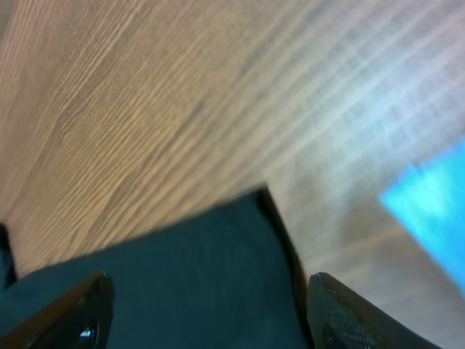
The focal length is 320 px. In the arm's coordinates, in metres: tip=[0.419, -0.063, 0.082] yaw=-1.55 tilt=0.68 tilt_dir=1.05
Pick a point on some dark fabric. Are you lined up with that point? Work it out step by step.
Dark fabric: pixel (202, 275)
Spot straight below the gripper: (306, 225)
Error right in the picture: about -0.070 m
Error up in the picture: about -0.047 m
Picture right, in the arm's axes = (cos(yaw), sin(yaw)) = (cos(-1.55), sin(-1.55)) = (0.021, -1.000)
Picture up, in the arm's axes = (-sin(yaw), cos(yaw)) = (1.000, 0.021)
Move = error right * picture right + error up * picture up = -0.070 * (0.021, -1.000) + (-0.047) * (1.000, 0.021) = (-0.048, 0.069) m
Goal = tip + move = (0.419, -0.063) + (-0.048, 0.069) = (0.371, 0.006) m
Length of the move = sqrt((-0.048)^2 + 0.069^2) = 0.084 m
Lined up (within 0.02 m)? 0.084 >= 0.02, so no
